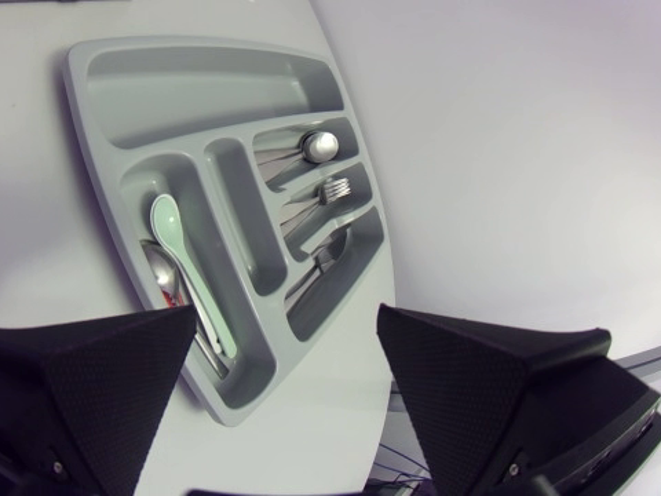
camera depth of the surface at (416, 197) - 26.3 inches
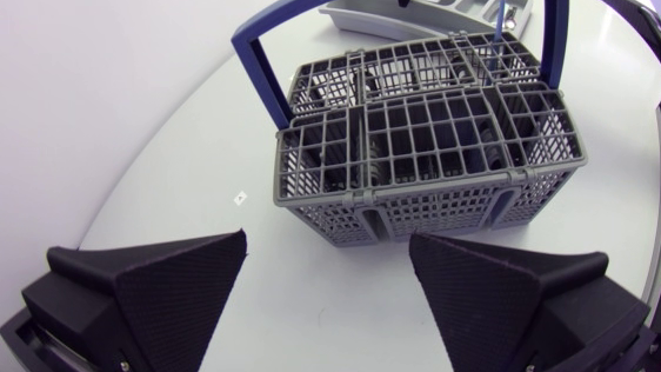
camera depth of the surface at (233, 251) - 3.8 inches
